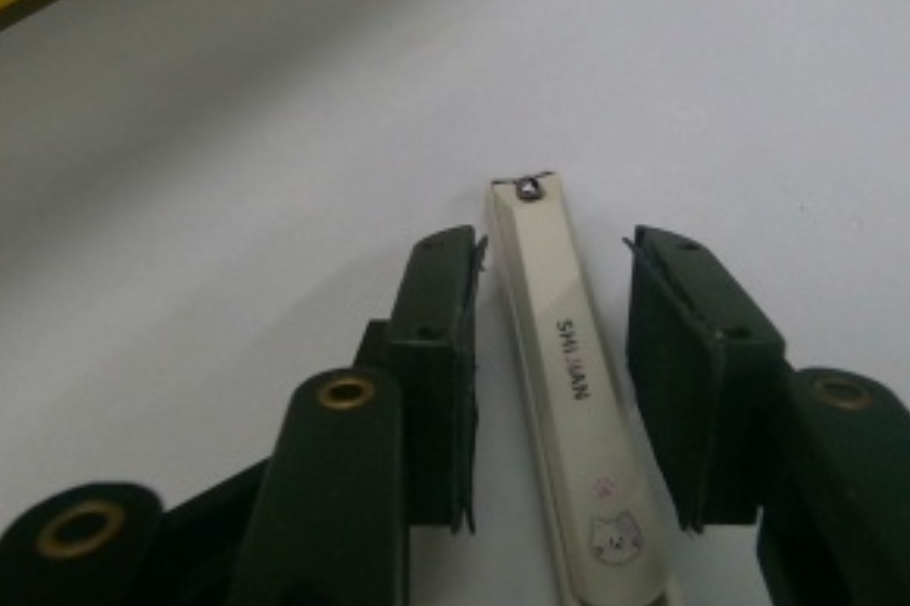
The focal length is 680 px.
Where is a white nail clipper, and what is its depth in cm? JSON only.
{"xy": [573, 404], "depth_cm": 9.6}
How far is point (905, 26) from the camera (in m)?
0.142
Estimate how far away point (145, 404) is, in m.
0.107
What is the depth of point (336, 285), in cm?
11.6
